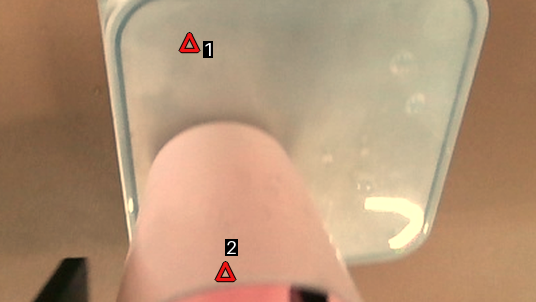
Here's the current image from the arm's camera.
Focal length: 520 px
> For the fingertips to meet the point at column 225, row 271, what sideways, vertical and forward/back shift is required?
Right 1.2 centimetres; up 2.0 centimetres; back 3.4 centimetres
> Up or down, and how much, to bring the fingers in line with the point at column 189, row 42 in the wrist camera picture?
Up 7.6 centimetres
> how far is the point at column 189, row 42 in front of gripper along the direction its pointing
2.9 centimetres
